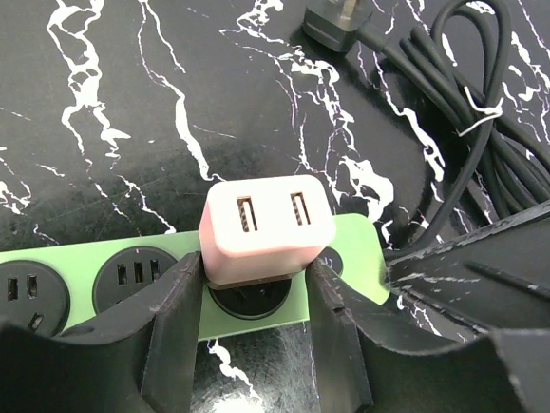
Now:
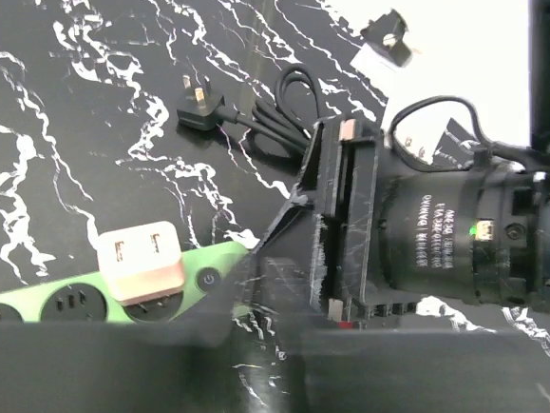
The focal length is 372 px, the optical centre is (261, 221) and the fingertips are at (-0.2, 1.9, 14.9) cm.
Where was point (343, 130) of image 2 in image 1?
out of view
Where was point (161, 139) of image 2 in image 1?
[278, 14]
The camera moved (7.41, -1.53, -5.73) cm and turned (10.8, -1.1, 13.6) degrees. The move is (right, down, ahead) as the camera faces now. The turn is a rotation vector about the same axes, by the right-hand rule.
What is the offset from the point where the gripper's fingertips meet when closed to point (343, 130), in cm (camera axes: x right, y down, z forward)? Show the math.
Match in image 1: out of view, so can't triangulate
Depth by eye: about 16.4 cm
Right of the camera = (x - centre x) * depth / focal length = (343 - 261) * 16.4 / 372 = 3.6 cm
Down from the camera = (y - centre y) * depth / focal length = (130 - 221) * 16.4 / 372 = -4.0 cm
From the fingertips = (right, down, depth) - fingertips = (3.6, -4.0, 16.4) - (-0.2, 1.9, 14.9) = (3.8, -5.9, 1.5) cm
Is that point where the fingertips would close? no
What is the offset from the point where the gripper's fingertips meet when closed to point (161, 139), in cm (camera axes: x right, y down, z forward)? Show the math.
Match in image 1: (278, 14)
Lens distortion: small
Corrected for the turn = (278, 14) rotated by (-10.8, 1.1, -13.6) degrees = (246, 98)
Parallax in x = 246 - 161 = 85 px
Pixels from centre = 246 - 261 = -15 px
Depth = (focal length * move right - pixels from centre * move ahead) / parallax = (372 * 7.41 - (-15) * (-5.73)) / 85 = (2756.52 - 85.95) / 85 = 2670.57 / 85 = 31.4 cm
Right of the camera = (x - centre x) * depth / focal length = (161 - 261) * 31.4 / 372 = -8.4 cm
Down from the camera = (y - centre y) * depth / focal length = (139 - 221) * 31.4 / 372 = -6.9 cm
From the fingertips = (right, down, depth) - fingertips = (-8.4, -6.9, 31.4) - (-0.2, 1.9, 14.9) = (-8.2, -8.8, 16.5) cm
Is that point where the fingertips would close? no
